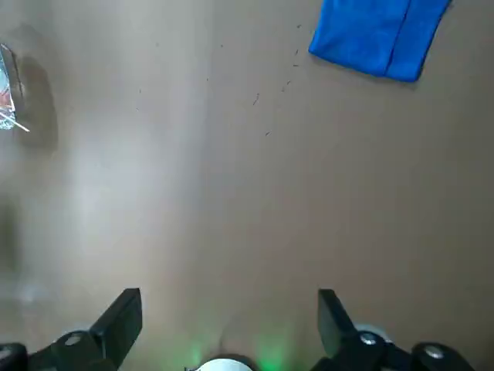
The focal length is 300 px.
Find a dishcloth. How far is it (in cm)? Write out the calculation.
Position in the image: (378, 35)
Opposite edges: (312, 41), (431, 41)
Apparent size = 431 − 312 = 119 px
Physical size ≈ 17.9 cm
Distance from the camera = focal length × physical size ÷ apparent size = 300 × 17.9 ÷ 119 = 45.1 cm
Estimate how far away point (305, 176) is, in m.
0.524
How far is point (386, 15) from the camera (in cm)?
43.2
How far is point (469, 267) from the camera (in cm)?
56.1
